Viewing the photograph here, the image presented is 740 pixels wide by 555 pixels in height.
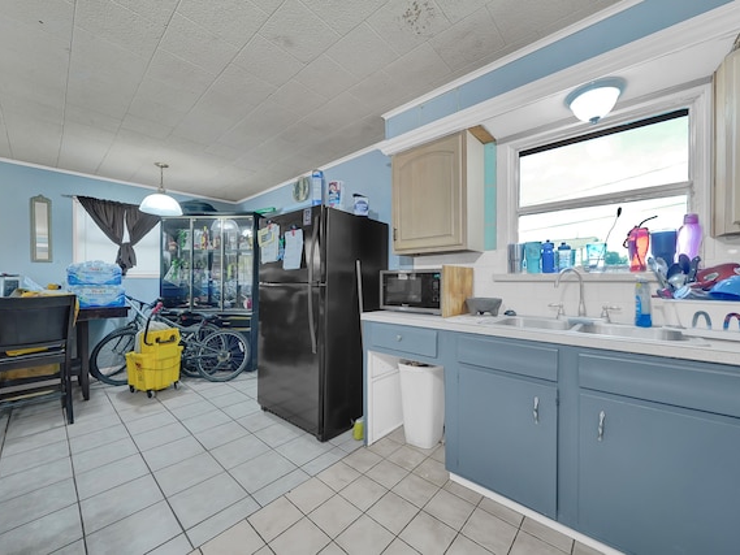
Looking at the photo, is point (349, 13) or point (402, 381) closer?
point (349, 13)

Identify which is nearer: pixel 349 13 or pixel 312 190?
pixel 349 13

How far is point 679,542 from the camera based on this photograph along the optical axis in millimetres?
1058

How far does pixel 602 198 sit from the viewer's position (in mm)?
1786

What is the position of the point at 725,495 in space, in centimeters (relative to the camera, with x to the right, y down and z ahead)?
(117, 72, 98)

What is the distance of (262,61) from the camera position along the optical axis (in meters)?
1.97

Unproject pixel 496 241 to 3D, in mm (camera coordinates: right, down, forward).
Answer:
(879, -251, 2136)

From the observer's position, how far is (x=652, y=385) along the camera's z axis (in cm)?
110

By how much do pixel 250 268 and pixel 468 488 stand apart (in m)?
3.48

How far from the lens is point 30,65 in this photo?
6.69ft

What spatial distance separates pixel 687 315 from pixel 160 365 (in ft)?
12.8

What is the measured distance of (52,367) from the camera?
9.02 ft

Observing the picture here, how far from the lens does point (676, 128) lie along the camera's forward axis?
5.18ft

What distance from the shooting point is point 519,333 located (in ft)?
4.63

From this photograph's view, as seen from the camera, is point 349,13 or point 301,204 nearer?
point 349,13

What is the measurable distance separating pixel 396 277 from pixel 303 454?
4.32 ft

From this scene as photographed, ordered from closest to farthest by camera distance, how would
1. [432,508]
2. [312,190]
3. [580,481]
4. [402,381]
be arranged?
[580,481] → [432,508] → [402,381] → [312,190]

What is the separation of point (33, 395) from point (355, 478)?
99.8 inches

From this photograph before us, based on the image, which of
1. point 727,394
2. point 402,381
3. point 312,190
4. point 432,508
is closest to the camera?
point 727,394

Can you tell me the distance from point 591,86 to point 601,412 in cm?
154

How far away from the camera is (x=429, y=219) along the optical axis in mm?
2138

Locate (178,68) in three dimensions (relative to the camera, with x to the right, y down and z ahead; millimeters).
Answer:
(-1212, -1333, 2043)

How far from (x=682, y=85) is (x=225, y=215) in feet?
14.2
